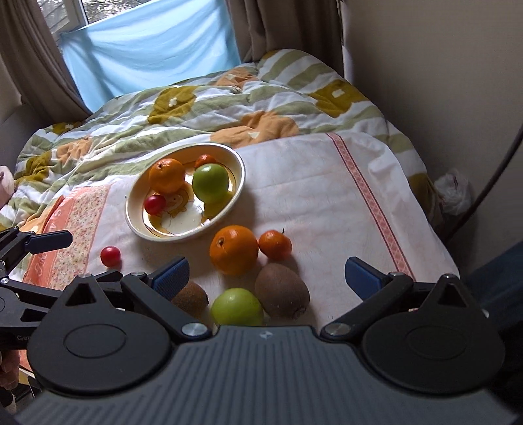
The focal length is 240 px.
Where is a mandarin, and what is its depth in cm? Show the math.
Location: (275, 245)
Opposite edges: (263, 233), (288, 258)
Apparent span = sqrt((288 - 263)^2 + (258 - 233)^2) = 35 px
Actual span ≈ 4.0 cm
Distance = focal length * actual span / apparent span = 240 * 4.0 / 35 = 27.4 cm
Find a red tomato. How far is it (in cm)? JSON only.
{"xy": [110, 257], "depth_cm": 30.3}
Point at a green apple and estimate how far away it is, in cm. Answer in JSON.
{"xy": [237, 307], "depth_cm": 21.5}
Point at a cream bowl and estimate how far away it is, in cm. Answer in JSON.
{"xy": [240, 182], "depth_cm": 33.6}
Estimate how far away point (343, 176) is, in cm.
36.6
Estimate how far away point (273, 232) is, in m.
0.279
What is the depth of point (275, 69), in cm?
106.3
